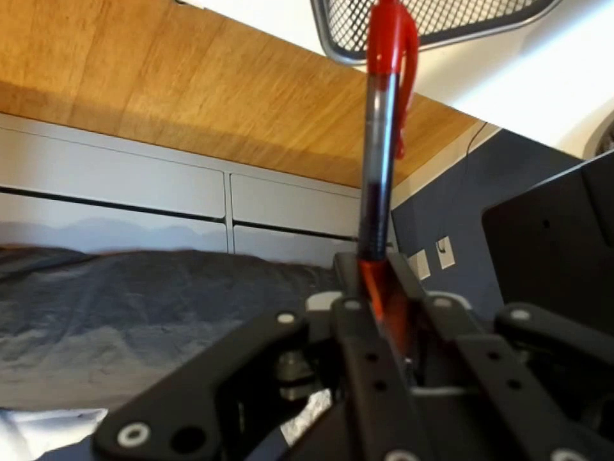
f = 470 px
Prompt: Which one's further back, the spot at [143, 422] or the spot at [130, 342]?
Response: spot at [130, 342]

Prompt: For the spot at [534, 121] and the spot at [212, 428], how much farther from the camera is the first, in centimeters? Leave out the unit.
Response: 39.1

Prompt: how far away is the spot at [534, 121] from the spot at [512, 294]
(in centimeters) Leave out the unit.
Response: 21.0

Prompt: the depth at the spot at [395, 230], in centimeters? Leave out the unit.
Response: 206.4

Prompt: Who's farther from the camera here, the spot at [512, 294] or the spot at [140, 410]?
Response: spot at [512, 294]

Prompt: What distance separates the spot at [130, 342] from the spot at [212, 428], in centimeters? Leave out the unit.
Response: 124.8

